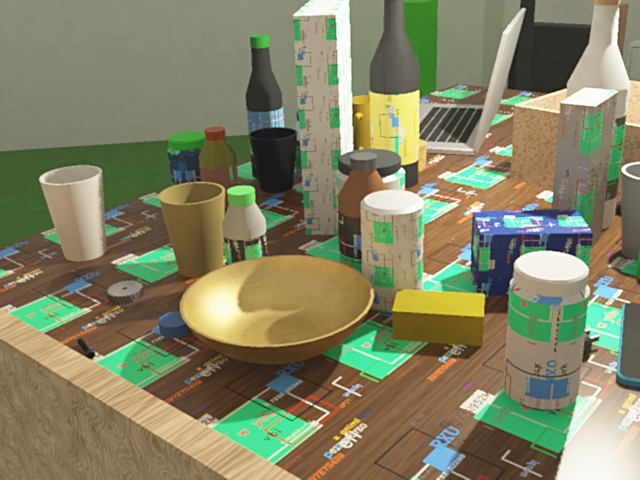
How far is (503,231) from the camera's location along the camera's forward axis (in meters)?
0.795

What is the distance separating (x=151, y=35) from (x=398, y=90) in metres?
3.268

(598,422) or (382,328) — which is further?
(382,328)

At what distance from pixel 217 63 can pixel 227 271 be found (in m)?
3.523

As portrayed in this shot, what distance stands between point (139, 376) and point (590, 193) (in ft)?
1.817

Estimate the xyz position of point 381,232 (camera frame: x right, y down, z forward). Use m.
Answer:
(0.063, -0.008, 0.751)

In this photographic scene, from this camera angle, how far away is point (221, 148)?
1046mm

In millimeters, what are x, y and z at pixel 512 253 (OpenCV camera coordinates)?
(210, 15, 797)

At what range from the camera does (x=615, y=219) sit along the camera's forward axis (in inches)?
39.49

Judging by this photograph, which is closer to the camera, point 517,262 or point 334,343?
point 517,262

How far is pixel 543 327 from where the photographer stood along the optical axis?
58.9 centimetres

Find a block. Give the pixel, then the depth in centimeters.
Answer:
(438, 317), 72.2 centimeters

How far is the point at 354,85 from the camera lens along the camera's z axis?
167.35 inches

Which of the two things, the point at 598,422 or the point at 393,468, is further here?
the point at 598,422

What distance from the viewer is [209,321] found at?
0.757 metres

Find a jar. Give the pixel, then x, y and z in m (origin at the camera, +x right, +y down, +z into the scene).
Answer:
(546, 330), at (0.182, 0.073, 0.589)

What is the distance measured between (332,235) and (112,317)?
32.2 centimetres

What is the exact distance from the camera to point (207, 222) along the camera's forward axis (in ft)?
2.837

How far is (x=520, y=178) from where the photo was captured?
1160 mm
